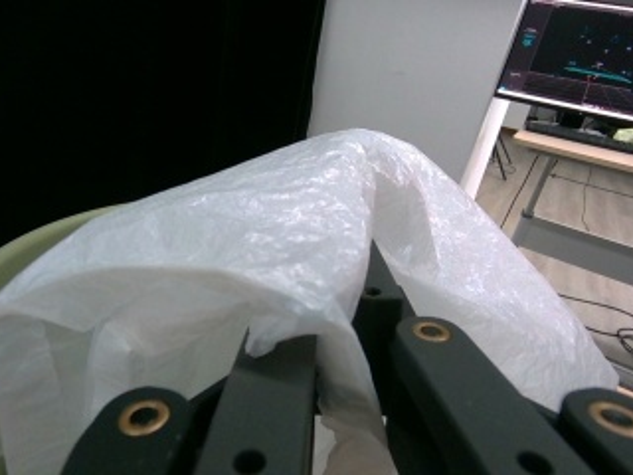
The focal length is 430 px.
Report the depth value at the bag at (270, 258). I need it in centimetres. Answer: Roughly 7.8 centimetres.
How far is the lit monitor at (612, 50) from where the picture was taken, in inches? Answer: About 59.0 inches from the camera.
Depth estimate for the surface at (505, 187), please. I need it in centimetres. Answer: About 354.9 centimetres from the camera.
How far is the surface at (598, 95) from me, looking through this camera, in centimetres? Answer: 155.7 centimetres from the camera.
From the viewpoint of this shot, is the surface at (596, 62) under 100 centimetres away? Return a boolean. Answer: False
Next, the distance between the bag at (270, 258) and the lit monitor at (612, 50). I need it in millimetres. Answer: I'd say 1849 millimetres.
